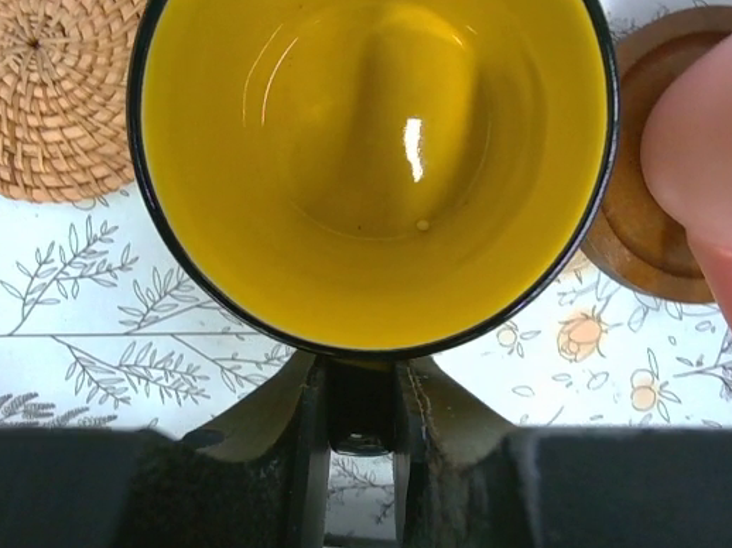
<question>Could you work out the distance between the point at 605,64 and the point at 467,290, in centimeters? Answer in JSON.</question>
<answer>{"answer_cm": 4.7}</answer>
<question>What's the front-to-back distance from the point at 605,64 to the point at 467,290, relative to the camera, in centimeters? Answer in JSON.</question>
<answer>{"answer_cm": 2.2}</answer>
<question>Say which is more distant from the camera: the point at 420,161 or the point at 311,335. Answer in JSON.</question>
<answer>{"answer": "point at 420,161"}</answer>
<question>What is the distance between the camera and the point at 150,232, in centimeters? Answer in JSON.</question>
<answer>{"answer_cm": 19.9}</answer>
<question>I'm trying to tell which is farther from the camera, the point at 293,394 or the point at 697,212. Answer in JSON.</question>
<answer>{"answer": "point at 697,212"}</answer>
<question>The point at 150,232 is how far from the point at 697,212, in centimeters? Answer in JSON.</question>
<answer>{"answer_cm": 18.5}</answer>
